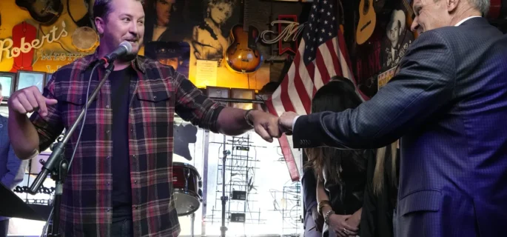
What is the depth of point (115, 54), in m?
1.71
